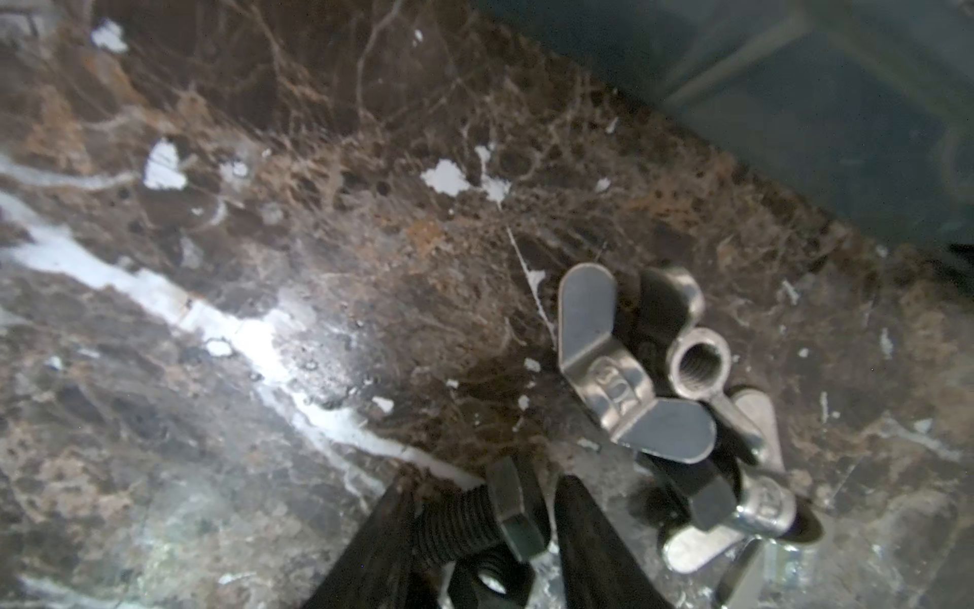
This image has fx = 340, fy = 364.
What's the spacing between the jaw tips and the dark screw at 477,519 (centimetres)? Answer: Distance is 0.7 centimetres.
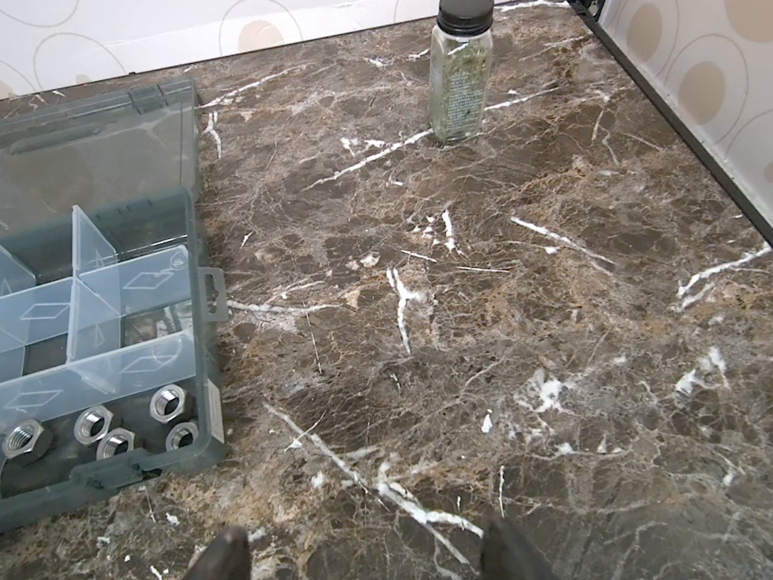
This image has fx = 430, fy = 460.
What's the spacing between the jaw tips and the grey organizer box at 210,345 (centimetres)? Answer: Distance is 21.6 centimetres.
